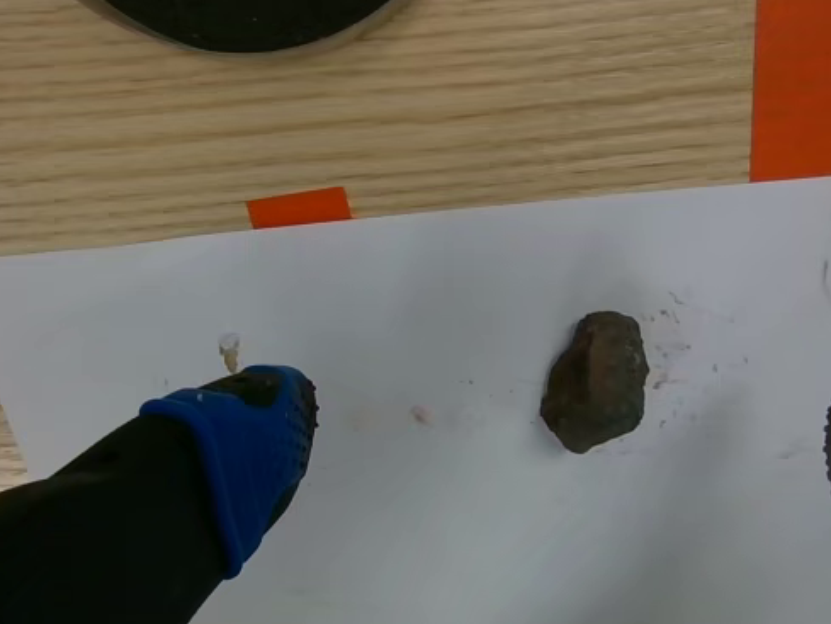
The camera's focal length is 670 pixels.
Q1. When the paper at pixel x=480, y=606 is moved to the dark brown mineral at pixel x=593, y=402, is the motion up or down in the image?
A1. up

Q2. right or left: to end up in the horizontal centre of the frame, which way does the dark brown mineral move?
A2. left

